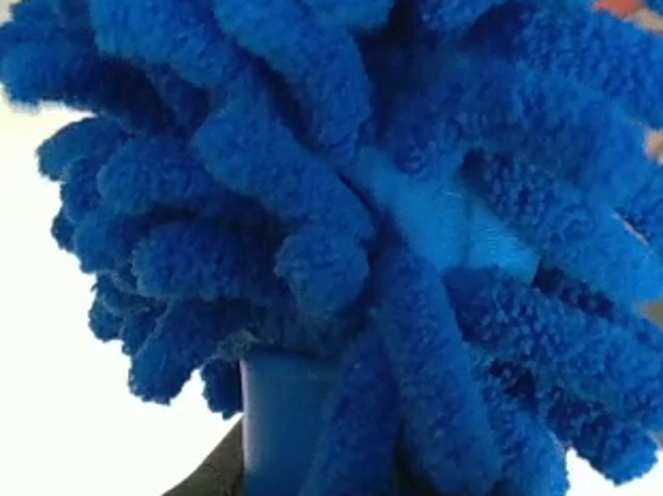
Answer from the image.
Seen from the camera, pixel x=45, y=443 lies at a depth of 39 cm.
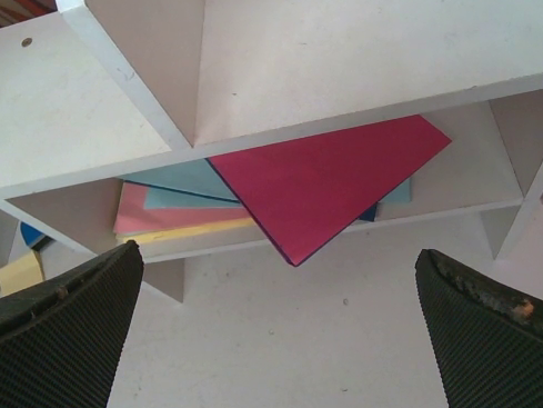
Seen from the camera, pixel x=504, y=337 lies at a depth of 9 cm.
